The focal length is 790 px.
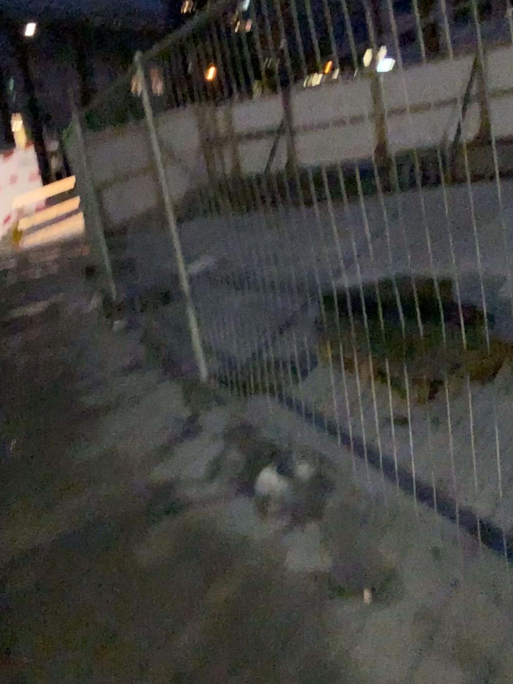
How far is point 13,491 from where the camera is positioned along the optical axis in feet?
13.4

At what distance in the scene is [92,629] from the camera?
105 inches

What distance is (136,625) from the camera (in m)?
2.65

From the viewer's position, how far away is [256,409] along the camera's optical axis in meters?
3.76

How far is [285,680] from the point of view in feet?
7.35

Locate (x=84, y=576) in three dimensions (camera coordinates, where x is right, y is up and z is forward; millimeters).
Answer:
(-669, -914, 3061)

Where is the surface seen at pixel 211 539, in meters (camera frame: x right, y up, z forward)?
(-0.18, -0.79, 3.17)

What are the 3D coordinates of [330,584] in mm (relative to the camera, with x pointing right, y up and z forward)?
(250, -819, 2673)

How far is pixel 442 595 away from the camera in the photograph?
2455 mm

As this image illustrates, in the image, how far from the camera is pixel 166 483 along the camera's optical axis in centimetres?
384

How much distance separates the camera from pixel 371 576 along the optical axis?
266 cm

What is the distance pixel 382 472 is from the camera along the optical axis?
2.65 m
